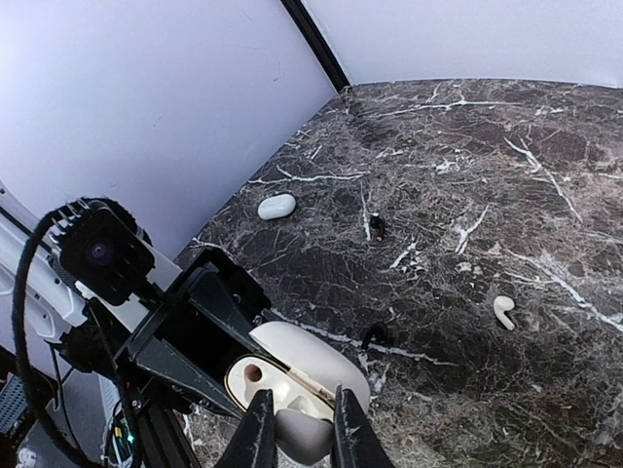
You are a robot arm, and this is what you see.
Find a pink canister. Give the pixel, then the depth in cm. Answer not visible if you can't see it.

not visible

Which of these is closer to the viewer: the spot at pixel (477,207) or the spot at pixel (449,63)?

The spot at pixel (477,207)

